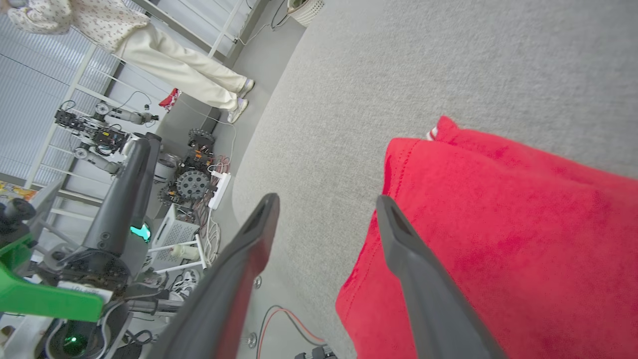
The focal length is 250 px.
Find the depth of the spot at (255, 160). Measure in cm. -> 40.0 centimetres
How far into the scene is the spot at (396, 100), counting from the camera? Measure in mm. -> 220 millimetres
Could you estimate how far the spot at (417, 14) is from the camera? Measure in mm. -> 241 millimetres
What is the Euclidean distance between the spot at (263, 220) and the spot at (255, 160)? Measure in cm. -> 32.7 centimetres
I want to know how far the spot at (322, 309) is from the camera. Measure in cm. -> 21.1 centimetres
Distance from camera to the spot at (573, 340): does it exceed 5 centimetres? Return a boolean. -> true
